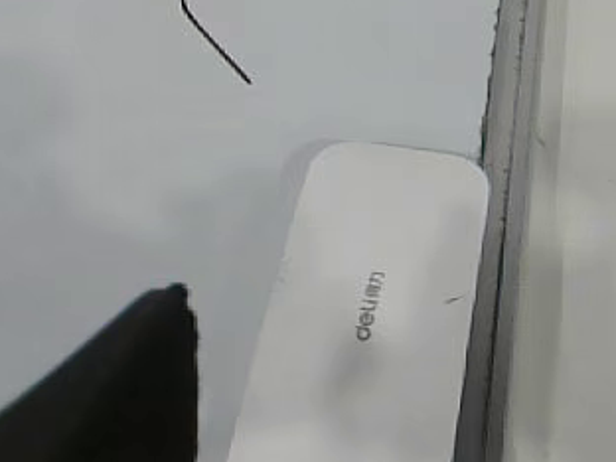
Input: Any idea how far the eraser at pixel (360, 346) is from point (125, 198) in mm?
Output: I'd say 119mm.
Input: Pick the nearer of the blackboard at pixel (101, 101) and the eraser at pixel (360, 346).
Output: The eraser is closest.
Input: is the camera less than 800mm away from point (4, 348)
Output: yep
Input: What's the distance to point (524, 216) from the camera position in mm?
Output: Point (524, 216) sits about 344mm away.
Input: Let me know the depth of point (154, 265). Use mm.
Output: About 346mm from the camera.
Input: Would you say point (125, 198) is behind point (573, 411), depth-wise, from the camera's view?
Output: yep
Input: What distance is point (407, 186) from the camera at in mm?
Output: Estimated at 318mm.
